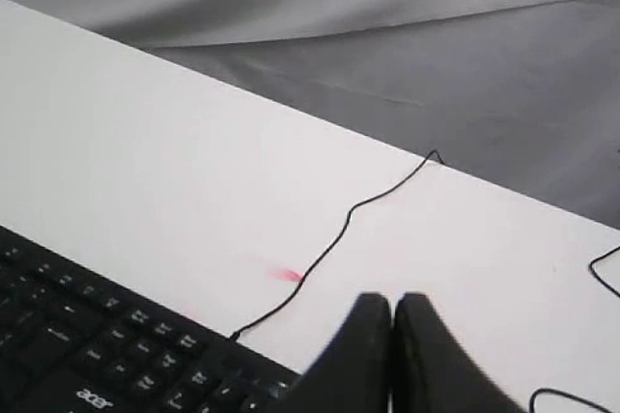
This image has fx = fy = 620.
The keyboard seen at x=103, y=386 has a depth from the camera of 0.37 m.
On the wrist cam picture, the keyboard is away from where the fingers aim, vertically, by 0.16 m down.
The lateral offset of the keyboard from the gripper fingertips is 0.16 m left.
